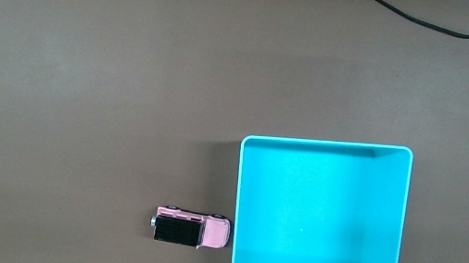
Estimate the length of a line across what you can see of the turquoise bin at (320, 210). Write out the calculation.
True span ~ 25.3 cm
Edge pixels: (234, 239), (398, 253)
Span in the image = sqrt((398 - 234)**2 + (253 - 239)**2) = 165 px
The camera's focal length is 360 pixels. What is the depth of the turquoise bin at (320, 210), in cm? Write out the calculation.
Depth = focal length * true span / span in the image = 360 * 25.3 / 165 = 55.2 cm
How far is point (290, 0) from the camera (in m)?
0.568
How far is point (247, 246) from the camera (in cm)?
62.2
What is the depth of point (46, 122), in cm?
60.9
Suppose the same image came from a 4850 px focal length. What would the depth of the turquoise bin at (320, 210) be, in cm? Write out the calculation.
Depth = focal length * true span / span in the image = 4850 * 25.3 / 165 = 743.7 cm
